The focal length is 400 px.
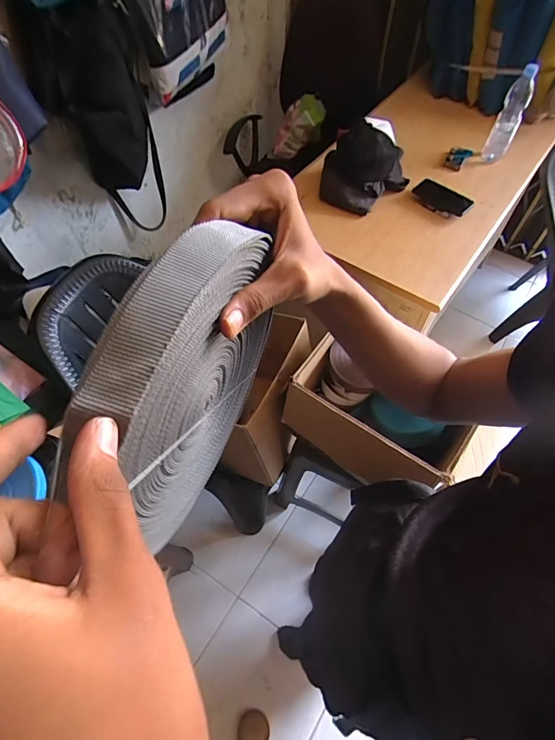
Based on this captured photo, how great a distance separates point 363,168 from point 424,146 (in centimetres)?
39.0

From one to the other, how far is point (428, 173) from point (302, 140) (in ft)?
2.343

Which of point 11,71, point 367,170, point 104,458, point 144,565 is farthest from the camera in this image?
point 367,170

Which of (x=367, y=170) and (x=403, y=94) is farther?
(x=403, y=94)

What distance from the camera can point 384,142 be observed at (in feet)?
3.660

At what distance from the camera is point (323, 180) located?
115.6 cm

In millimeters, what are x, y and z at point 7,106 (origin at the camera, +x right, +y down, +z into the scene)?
(-566, -549, 904)

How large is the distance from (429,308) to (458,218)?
0.303 metres

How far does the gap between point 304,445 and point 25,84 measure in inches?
40.86

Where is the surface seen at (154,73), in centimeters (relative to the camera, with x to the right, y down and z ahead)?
(-34.9, -83.9, 122.4)

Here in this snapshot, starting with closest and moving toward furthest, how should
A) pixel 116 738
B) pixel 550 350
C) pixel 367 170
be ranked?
pixel 116 738
pixel 367 170
pixel 550 350

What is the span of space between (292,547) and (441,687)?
3.728 feet

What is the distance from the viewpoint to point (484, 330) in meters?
1.913

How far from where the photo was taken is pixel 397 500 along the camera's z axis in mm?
509

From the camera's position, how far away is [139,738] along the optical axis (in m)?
0.084

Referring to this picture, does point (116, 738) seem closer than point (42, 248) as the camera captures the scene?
Yes

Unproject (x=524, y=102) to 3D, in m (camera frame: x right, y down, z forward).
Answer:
(0.725, -0.777, 1.220)

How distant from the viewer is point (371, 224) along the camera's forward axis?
1122mm

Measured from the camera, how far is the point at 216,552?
133.4 centimetres

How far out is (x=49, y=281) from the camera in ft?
4.339

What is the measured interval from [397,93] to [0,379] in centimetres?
157.2

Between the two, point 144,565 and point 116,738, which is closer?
point 116,738

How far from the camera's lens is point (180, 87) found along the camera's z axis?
1318 mm
